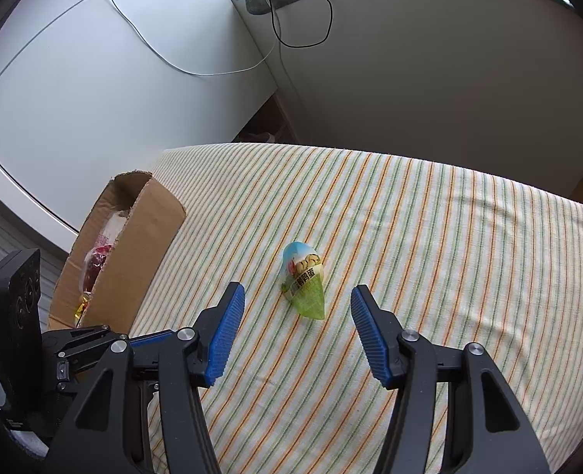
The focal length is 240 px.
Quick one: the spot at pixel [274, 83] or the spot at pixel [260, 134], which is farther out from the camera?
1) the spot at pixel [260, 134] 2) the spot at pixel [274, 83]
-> 1
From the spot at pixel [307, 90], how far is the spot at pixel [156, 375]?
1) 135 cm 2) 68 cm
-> 2
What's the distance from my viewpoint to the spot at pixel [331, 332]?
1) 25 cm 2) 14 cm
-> 2
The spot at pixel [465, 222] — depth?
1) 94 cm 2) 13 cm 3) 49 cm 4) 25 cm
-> 2
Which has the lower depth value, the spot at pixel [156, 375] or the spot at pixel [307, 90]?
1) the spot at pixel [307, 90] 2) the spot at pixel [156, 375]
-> 2
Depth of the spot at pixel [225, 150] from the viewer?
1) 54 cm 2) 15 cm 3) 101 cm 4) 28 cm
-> 4
